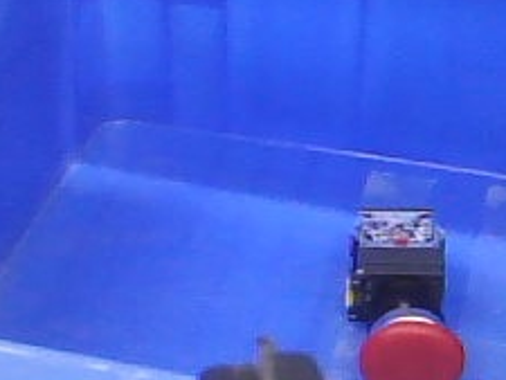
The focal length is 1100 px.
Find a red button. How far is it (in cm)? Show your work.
Location: (412, 356)
Opposite edges: (360, 357), (464, 357)
Size in the image = 464 − 360 = 104 px
Physical size ≈ 3.5 cm
Distance from the camera = focal length × physical size / size in the image = 1100 × 3.5 / 104 = 37.0 cm
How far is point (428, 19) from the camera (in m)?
0.455
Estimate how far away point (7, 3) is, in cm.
42.1
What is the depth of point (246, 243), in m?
0.458
